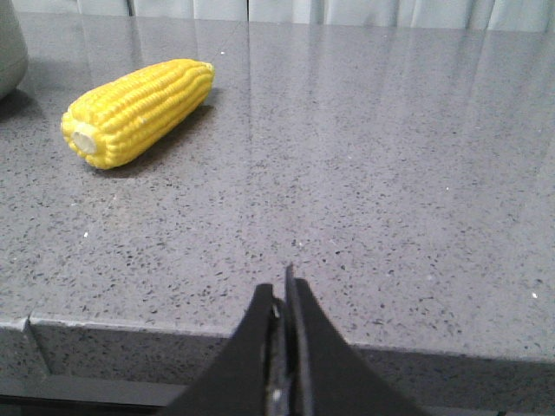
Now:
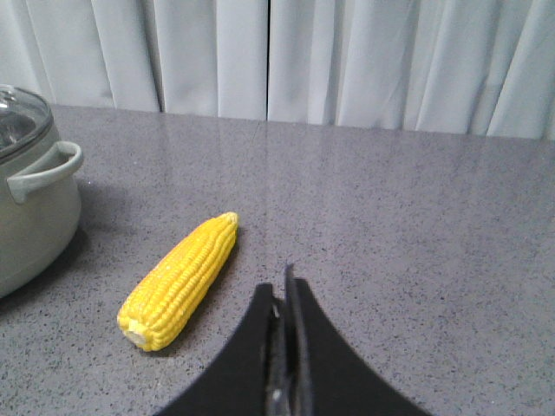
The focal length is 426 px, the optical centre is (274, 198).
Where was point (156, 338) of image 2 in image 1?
[109, 144]
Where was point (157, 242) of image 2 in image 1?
hidden
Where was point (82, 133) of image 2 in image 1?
[41, 29]
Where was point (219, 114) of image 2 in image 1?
[195, 17]
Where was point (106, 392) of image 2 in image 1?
[46, 205]
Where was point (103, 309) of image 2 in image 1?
[50, 144]
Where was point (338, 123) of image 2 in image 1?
[327, 22]
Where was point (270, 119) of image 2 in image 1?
[252, 19]
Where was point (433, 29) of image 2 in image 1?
out of view
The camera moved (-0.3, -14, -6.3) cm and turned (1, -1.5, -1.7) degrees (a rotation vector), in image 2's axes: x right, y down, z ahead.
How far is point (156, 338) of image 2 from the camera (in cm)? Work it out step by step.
Match in image 1: (109, 144)
Lens distortion: small
Without the rotation = (109, 144) rotated by (-1, 1.5, 1.7) degrees = (124, 147)
Shift in y = 147 - 338 = -191 px
Pixels from centre = 147 - 198 = -51 px
Depth = (focal length * move down - pixels from centre * move ahead) / shift = (426 * (-14) - (-51) * (-6.3)) / (-191) = (-5964 - 321.3) / (-191) = -6285.3 / (-191) = 32.9 cm
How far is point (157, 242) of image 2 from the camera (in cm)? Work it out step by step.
Match in image 1: hidden, so can't triangulate
Estimated depth ≈ 47.4 cm
